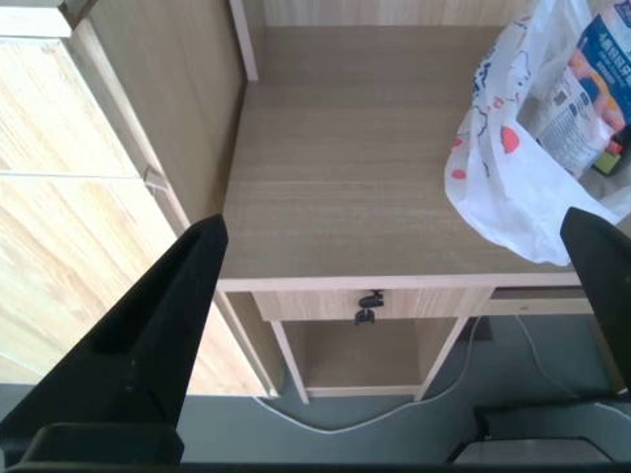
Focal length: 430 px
The surface at <162, 71> vs the surface at <103, 379>: is the first one farther from the camera? yes
The surface at <122, 384> vs the surface at <548, 189>: is the first one farther from the camera? no
The surface at <216, 153> vs the surface at <107, 331>: is the first one farther from the camera? yes
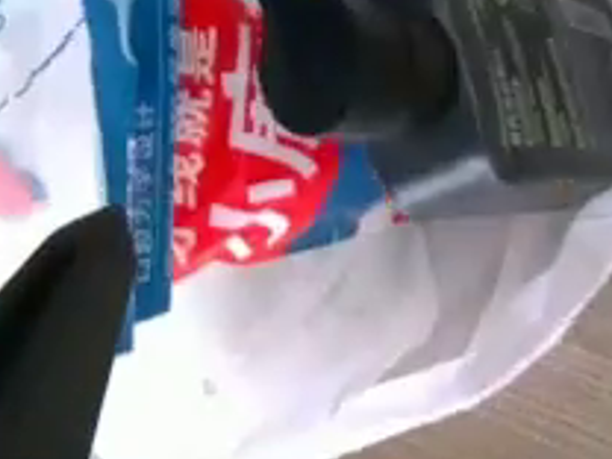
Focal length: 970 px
The surface at <222, 233> vs the surface at <278, 389>: is the first one farther from the camera? no
The surface at <484, 448> vs the surface at <192, 186>: is the first one farther from the camera? yes
